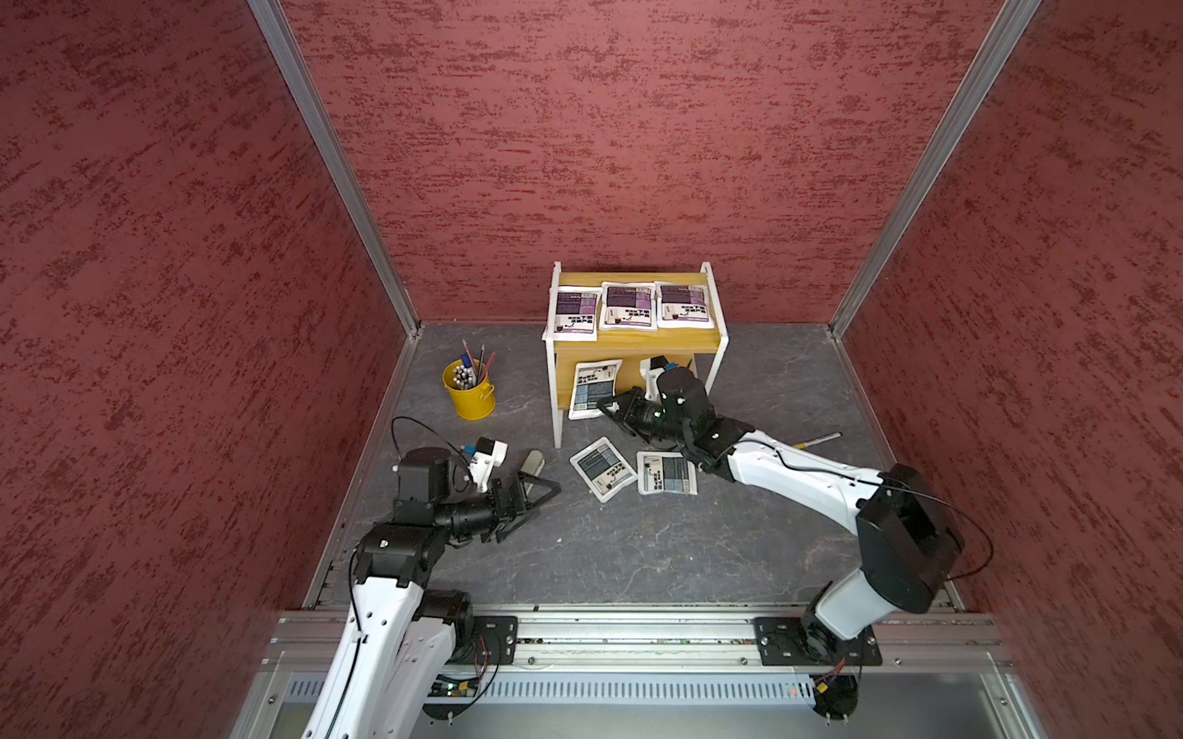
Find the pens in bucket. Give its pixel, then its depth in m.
(464, 375), 0.903 m
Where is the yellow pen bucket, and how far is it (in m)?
(478, 402), 0.997 m
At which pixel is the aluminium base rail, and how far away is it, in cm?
(549, 642), 76.6 cm
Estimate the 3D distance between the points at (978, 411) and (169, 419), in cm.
126.1
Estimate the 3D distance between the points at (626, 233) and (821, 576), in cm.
81.8
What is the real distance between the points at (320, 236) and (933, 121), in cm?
121.0
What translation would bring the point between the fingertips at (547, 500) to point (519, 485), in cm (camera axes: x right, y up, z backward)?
-3.0, 4.4, 7.7
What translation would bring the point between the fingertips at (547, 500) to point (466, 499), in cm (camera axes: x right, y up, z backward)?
-10.4, 2.3, 7.5
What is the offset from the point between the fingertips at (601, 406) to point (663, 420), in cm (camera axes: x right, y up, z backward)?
10.1, -1.4, 10.8
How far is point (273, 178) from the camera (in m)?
0.753
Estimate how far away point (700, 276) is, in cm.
85.6
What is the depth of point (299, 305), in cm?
82.2
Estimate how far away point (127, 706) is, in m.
0.529
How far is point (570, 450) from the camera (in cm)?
98.4
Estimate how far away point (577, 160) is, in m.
0.908
